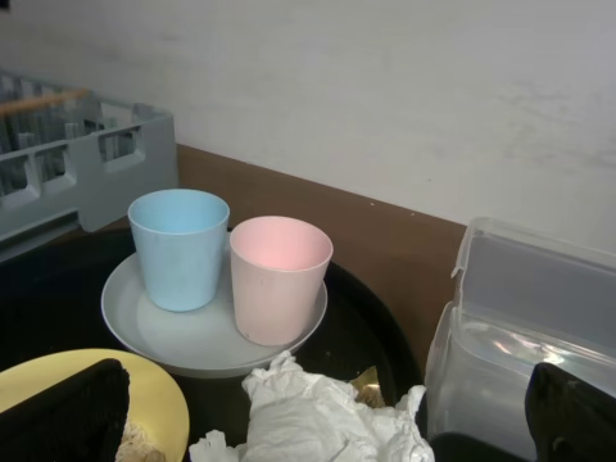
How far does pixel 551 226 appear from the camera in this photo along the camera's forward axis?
556 mm

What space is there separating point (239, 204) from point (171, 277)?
0.251 m

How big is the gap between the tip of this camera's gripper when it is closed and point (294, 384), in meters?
0.189

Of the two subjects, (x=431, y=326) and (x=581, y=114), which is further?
(x=581, y=114)

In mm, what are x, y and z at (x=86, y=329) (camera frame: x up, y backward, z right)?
(-77, -331, -173)

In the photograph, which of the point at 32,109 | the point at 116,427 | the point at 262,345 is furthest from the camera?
the point at 32,109

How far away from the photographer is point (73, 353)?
0.821 feet

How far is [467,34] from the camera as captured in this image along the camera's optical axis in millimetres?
505

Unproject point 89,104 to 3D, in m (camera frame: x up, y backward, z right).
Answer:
(0.176, -0.590, -0.304)

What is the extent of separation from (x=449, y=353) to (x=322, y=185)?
456mm

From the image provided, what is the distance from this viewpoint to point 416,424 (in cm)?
23.5

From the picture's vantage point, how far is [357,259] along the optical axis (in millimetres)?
483

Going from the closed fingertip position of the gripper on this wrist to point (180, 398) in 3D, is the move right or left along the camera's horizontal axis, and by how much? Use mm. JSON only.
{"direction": "left", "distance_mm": 74}

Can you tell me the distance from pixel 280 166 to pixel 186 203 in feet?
1.129

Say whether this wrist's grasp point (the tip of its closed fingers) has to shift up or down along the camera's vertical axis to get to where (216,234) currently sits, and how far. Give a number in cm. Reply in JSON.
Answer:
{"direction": "up", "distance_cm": 3.2}

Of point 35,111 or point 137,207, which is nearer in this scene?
point 137,207

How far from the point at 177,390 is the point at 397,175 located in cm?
46.4

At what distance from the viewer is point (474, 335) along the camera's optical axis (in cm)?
37.7

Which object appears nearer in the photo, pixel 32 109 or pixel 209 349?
pixel 209 349

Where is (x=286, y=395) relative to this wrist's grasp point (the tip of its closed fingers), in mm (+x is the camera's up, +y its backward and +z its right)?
(-71, -173, -17)

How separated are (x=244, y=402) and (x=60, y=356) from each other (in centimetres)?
11.8

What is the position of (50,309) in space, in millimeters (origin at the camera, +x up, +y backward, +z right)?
(-64, -344, -208)

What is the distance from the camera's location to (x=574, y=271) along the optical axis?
346 mm

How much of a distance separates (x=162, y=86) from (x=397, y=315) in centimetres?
56.1

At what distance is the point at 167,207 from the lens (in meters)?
0.357

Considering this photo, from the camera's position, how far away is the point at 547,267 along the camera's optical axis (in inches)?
13.91

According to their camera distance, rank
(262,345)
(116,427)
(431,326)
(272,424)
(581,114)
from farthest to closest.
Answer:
(581,114)
(431,326)
(262,345)
(272,424)
(116,427)
